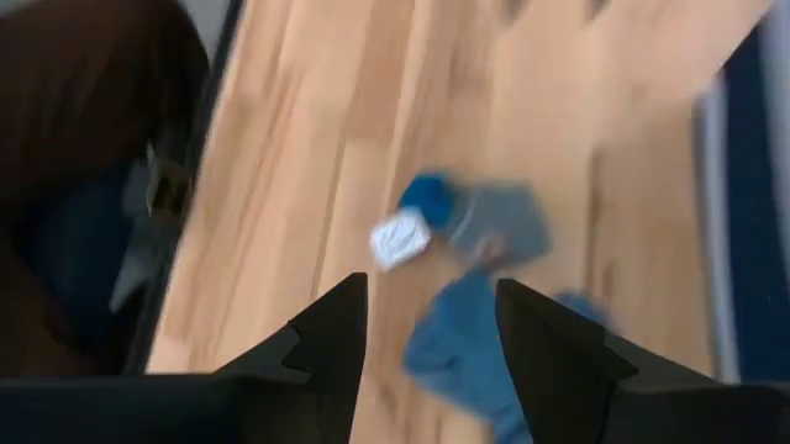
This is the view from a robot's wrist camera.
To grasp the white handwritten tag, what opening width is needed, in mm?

50

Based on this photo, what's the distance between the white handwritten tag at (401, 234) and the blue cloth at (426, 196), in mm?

38

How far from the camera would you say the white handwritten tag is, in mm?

330

